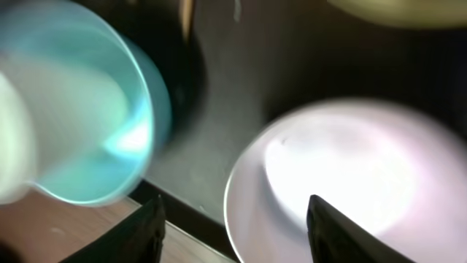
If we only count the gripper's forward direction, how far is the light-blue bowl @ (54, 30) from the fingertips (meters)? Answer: Still 0.080 meters.
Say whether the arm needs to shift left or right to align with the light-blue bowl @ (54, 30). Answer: The answer is left.
